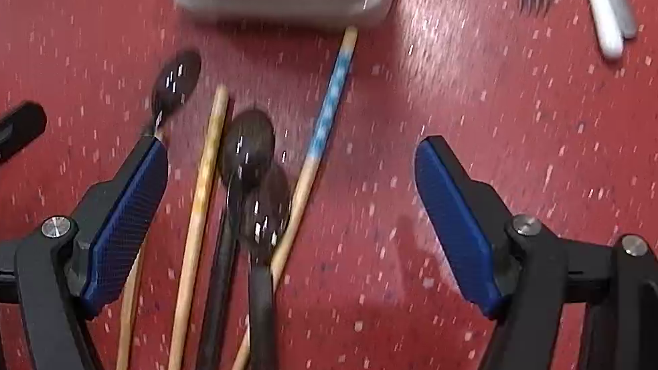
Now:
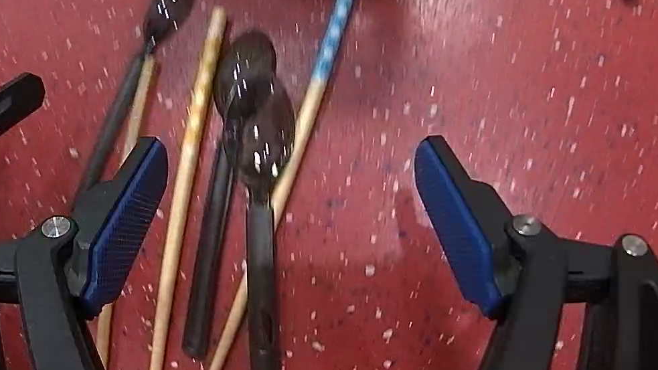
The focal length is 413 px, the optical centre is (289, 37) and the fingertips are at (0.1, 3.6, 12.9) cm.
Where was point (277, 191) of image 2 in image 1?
[275, 258]
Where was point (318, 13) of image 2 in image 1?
[313, 91]
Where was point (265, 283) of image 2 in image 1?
[265, 334]
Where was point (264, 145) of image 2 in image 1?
[263, 217]
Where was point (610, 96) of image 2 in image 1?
[588, 161]
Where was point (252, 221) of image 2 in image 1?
[253, 281]
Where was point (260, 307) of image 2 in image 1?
[261, 356]
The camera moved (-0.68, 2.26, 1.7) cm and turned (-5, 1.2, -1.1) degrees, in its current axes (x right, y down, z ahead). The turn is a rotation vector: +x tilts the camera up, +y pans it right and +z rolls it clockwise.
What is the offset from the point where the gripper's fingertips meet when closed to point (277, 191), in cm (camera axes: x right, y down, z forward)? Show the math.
In image 1: (275, 258)
Lens distortion: too large to triangulate
Depth by eye ≈ 16.7 cm
Right of the camera ≈ -0.5 cm
Down from the camera ≈ 6.6 cm
Offset = (right, down, depth) − fingertips = (-0.5, 6.6, 16.7) − (0.1, 3.6, 12.9) = (-0.6, 3.0, 3.8) cm
Would the fingertips close on that exact spot? no
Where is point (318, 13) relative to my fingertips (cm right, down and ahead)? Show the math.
In image 1: (313, 91)
Lens distortion: small
Without the rotation = (313, 91) rotated by (5, -1.2, 1.1) degrees = (303, 55)
Parallax in y = 55 − 13 = 42 px
Pixels from centre = 55 − 37 = 18 px
Depth = (focal length × move down − pixels from centre × move ahead) / parallax = (413 × 2.26 − 18 × 1.7) / 42 = (933.38 − 30.6) / 42 = 902.78 / 42 = 21.5 cm
Right of the camera = (x − centre x) × depth / focal length = (318 − 289) × 21.5 / 413 = 1.5 cm
Down from the camera = (y − centre y) × depth / focal length = (13 − 37) × 21.5 / 413 = -1.2 cm
Offset = (right, down, depth) − fingertips = (1.5, -1.2, 21.5) − (0.1, 3.6, 12.9) = (1.4, -4.8, 8.6) cm
Would the fingertips close on that exact spot? no
